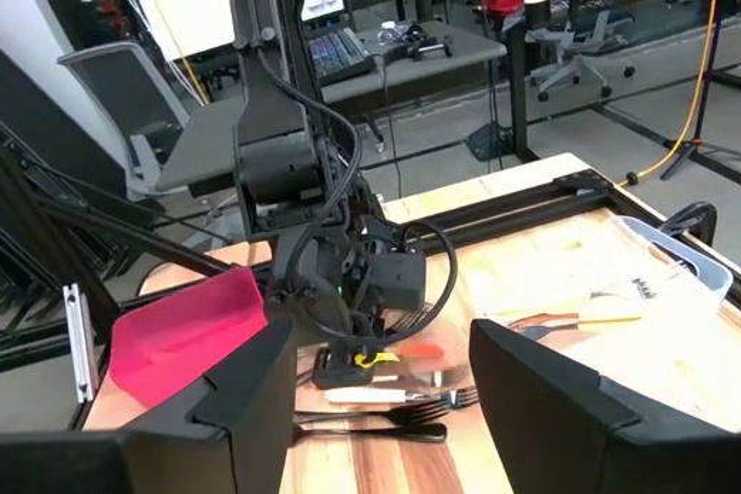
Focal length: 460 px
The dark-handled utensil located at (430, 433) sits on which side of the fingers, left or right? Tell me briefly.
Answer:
Compared with the jaws, the dark-handled utensil located at (430, 433) is off to the right.
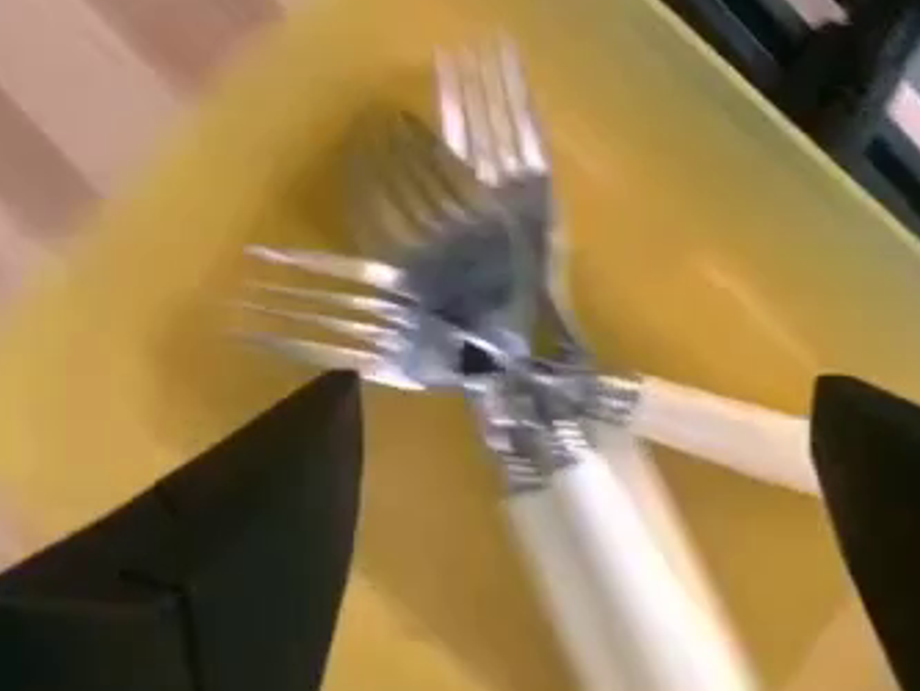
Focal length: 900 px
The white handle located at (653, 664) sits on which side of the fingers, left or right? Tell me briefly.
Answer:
Compared with the jaws, the white handle located at (653, 664) is off to the right.
